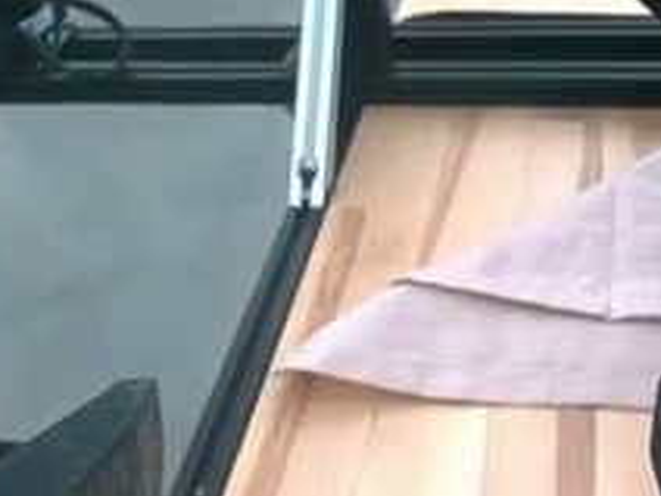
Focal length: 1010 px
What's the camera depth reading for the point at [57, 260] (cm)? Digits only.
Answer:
200.5
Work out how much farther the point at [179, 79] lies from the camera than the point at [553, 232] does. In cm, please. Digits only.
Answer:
16.4
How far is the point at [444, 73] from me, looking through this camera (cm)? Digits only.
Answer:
61.7
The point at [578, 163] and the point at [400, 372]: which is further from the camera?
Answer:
point at [578, 163]
